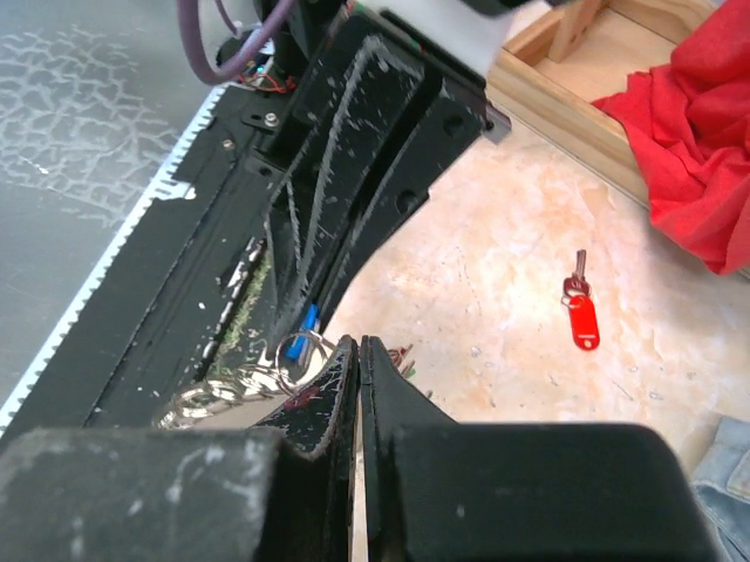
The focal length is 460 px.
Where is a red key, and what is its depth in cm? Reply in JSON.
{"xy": [584, 324], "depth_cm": 38.6}
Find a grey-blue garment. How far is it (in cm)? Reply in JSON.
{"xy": [711, 480], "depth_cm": 3.3}
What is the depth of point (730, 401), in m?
0.362
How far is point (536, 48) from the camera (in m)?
0.482
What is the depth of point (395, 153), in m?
0.170
